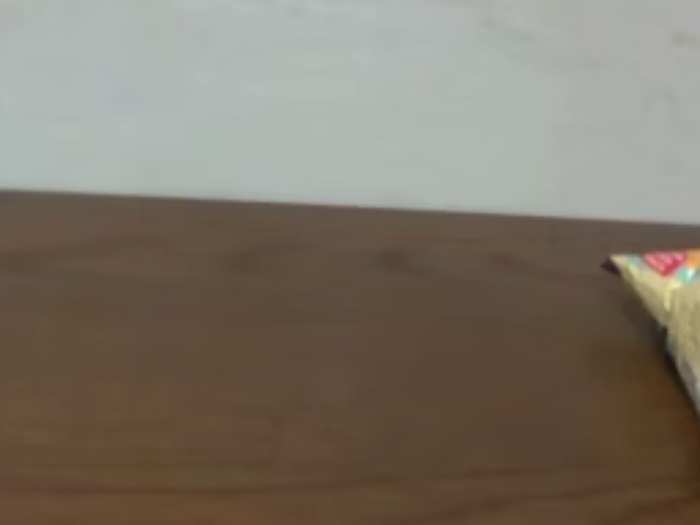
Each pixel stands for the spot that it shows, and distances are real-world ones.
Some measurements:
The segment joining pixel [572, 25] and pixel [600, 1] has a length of 2 cm.
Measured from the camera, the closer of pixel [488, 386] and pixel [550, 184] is pixel [488, 386].
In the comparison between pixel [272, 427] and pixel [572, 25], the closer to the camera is pixel [272, 427].
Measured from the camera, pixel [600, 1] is 55 cm away.
